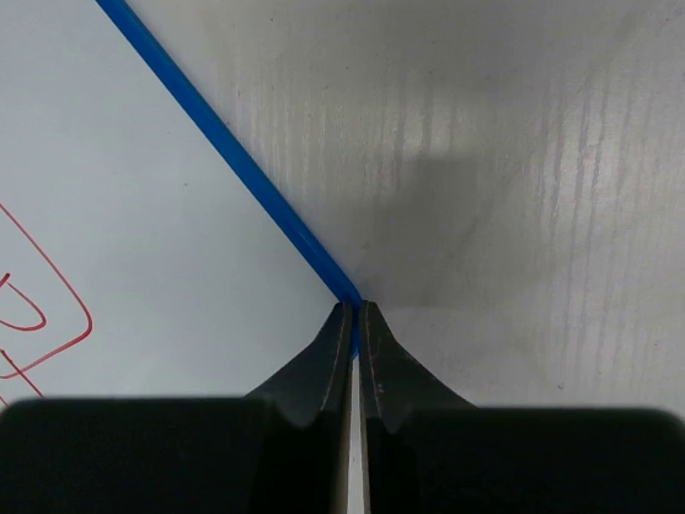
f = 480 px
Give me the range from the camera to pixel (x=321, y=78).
Approximately 14.1 cm.
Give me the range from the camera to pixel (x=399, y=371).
Approximately 9.2 cm.
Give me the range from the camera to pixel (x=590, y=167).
Approximately 12.7 cm.
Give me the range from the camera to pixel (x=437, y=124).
Approximately 13.5 cm.
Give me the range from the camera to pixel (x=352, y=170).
Approximately 14.5 cm.
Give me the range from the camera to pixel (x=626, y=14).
Approximately 11.6 cm.
